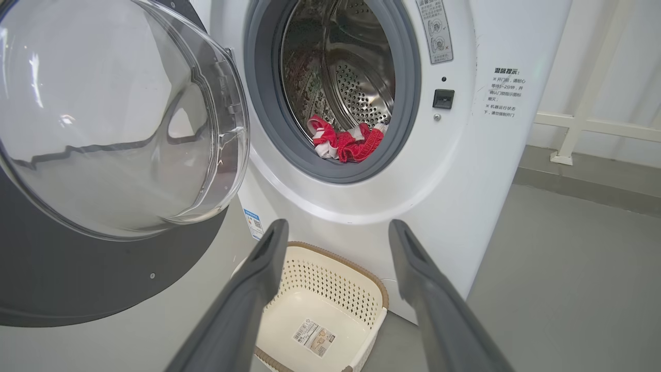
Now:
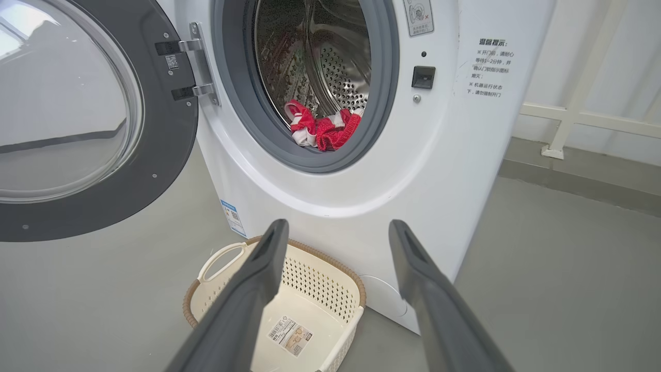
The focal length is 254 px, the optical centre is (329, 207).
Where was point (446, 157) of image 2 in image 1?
[465, 169]
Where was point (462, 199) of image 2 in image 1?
[480, 207]
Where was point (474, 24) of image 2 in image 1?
[490, 55]
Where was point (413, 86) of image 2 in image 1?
[434, 106]
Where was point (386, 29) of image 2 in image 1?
[409, 57]
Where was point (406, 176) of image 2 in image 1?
[426, 186]
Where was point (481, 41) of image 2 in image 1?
[496, 70]
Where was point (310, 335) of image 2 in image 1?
[333, 336]
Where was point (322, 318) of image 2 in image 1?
[343, 320]
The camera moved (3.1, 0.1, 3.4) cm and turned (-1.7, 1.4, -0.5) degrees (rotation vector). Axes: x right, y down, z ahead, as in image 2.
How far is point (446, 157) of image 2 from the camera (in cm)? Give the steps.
Match in image 1: (465, 169)
Lens distortion: small
Without the rotation = (465, 169) rotated by (1.7, -1.4, 0.5) degrees = (458, 163)
Parallax in x = 458 - 446 = 12 px
Pixels from centre = 458 - 329 = 129 px
Depth = (focal length * move right - pixels from centre * move ahead) / parallax = (254 * 3.1 - 129 * 3.4) / 12 = (787.4 - 438.6) / 12 = 348.8 / 12 = 29.1 cm
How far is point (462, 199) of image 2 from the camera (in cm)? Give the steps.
Match in image 1: (480, 207)
Lens distortion: small
Without the rotation = (480, 207) rotated by (1.7, -1.4, 0.5) degrees = (472, 201)
Parallax in x = 472 - 462 = 10 px
Pixels from centre = 472 - 329 = 143 px
Depth = (focal length * move right - pixels from centre * move ahead) / parallax = (254 * 3.1 - 143 * 3.4) / 10 = (787.4 - 486.2) / 10 = 301.2 / 10 = 30.1 cm
